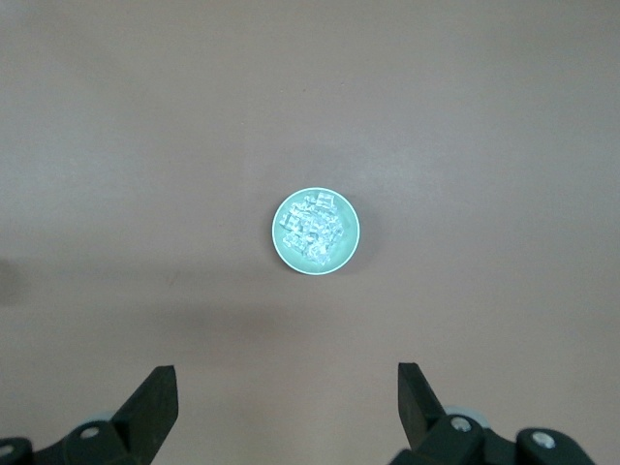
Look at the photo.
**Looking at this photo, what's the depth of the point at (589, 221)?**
Approximately 62.3cm

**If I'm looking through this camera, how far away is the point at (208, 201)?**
Approximately 63.0cm

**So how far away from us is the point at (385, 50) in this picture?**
Approximately 61.1cm

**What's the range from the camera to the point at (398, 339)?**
Approximately 64.1cm

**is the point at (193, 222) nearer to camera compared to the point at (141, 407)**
No

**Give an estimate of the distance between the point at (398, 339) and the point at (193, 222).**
Approximately 40.2cm

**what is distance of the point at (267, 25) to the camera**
Approximately 61.1cm

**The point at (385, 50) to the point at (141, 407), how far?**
Approximately 63.2cm

